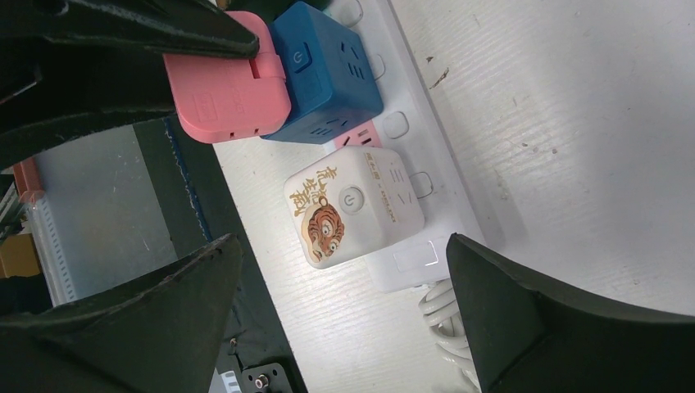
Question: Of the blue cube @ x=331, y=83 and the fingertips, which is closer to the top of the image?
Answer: the blue cube @ x=331, y=83

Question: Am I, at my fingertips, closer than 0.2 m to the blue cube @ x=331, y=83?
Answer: yes

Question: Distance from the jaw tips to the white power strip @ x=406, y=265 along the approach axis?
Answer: 3.1 cm

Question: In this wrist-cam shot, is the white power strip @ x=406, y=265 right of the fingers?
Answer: yes

